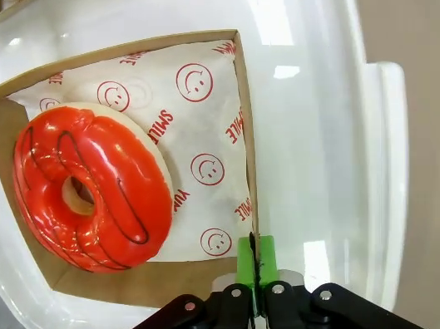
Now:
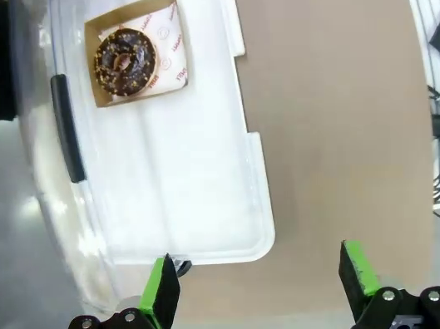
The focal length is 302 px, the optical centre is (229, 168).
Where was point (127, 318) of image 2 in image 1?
on the gripper
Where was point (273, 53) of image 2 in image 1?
out of view
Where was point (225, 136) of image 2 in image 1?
[299, 83]
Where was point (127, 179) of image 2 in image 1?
hidden
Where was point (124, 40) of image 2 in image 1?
out of view
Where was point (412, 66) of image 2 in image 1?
out of view
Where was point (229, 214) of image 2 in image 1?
hidden
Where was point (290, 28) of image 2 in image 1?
out of view
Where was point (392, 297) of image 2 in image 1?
on the gripper
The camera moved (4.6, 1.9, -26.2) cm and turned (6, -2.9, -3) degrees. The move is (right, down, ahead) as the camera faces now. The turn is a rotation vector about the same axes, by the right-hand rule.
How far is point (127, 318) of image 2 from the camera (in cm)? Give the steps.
Same point in image 1: it moves with the camera, so can't triangulate
Depth by eye ≈ 9.3 cm
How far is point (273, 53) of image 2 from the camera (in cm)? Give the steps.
Same point in image 1: out of view, so can't triangulate
Depth by eye ≈ 36.9 cm
